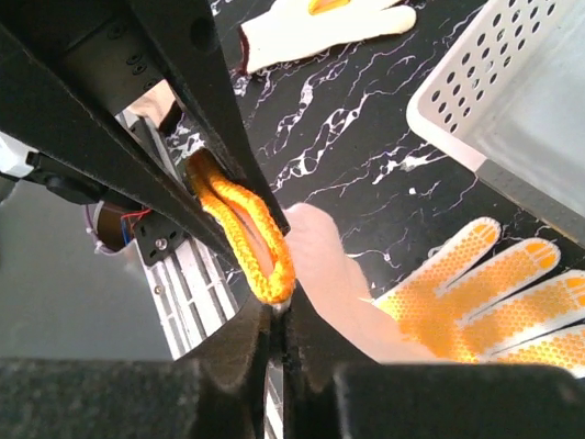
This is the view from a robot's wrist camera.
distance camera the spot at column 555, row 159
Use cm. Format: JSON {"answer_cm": 30.2}
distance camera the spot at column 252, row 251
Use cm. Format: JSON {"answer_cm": 12.1}
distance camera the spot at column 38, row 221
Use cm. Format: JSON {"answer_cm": 65.6}
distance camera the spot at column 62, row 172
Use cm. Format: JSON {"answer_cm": 40.4}
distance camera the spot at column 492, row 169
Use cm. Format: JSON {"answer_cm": 24.3}
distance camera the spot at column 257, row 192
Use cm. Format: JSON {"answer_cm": 14.6}
